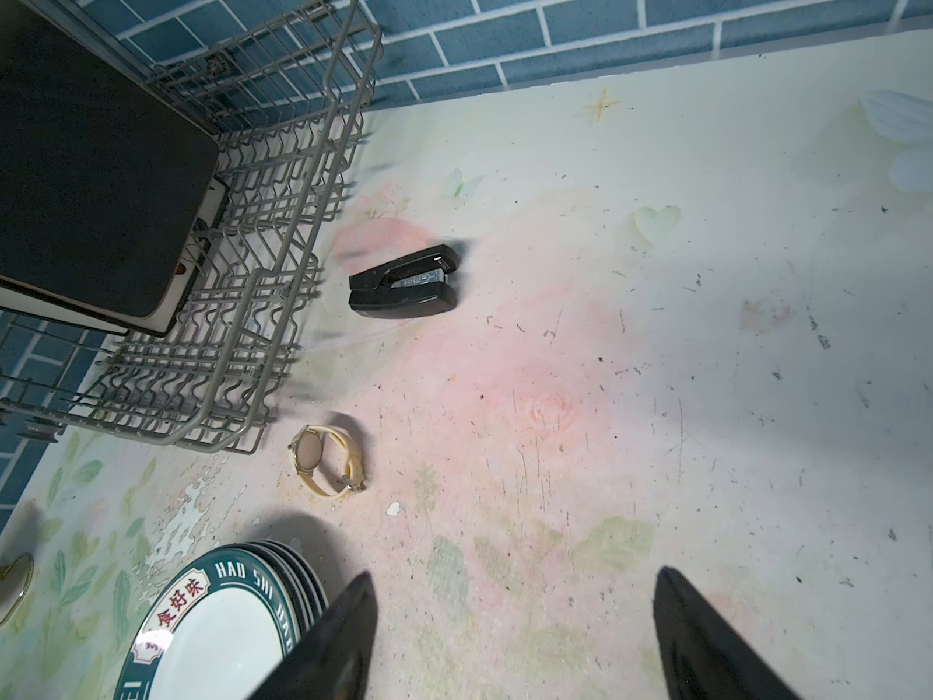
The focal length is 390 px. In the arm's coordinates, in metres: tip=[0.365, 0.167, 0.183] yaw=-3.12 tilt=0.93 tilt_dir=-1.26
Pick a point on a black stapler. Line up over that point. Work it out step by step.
Black stapler: pixel (397, 290)
Going straight down, the gripper lands at: (607, 563)
Offset right in the image ≈ -0.155 m
Offset up in the image ≈ 0.198 m
Image right, in the arm's axes = (cos(yaw), sin(yaw)) = (cos(-3.12), sin(-3.12)) = (-1.000, -0.022)
Image up, in the arm's axes = (-sin(yaw), cos(yaw)) = (0.022, -1.000)
Move = offset right * image right + offset up * image up = -0.155 * (-1.000, -0.022) + 0.198 * (0.022, -1.000) = (0.159, -0.195) m
Goal = tip + move = (0.365, 0.167) + (0.159, -0.195) = (0.524, -0.028) m
Distance to move = sqrt(0.159^2 + (-0.195)^2) = 0.252 m
Lined up before moving (within 0.02 m)? 0.252 >= 0.02, so no
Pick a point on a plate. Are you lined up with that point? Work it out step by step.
Plate: pixel (218, 633)
Going straight down, the gripper lands at: (607, 563)
Offset right in the image ≈ -0.308 m
Offset up in the image ≈ -0.051 m
Image right, in the arm's axes = (cos(yaw), sin(yaw)) = (cos(-3.12), sin(-3.12)) = (-1.000, -0.022)
Image up, in the arm's axes = (-sin(yaw), cos(yaw)) = (0.022, -1.000)
Move = offset right * image right + offset up * image up = -0.308 * (-1.000, -0.022) + (-0.051) * (0.022, -1.000) = (0.307, 0.058) m
Goal = tip + move = (0.365, 0.167) + (0.307, 0.058) = (0.672, 0.225) m
Distance to move = sqrt(0.307^2 + 0.058^2) = 0.312 m
Lined up (within 0.02 m)? 0.312 >= 0.02, so no
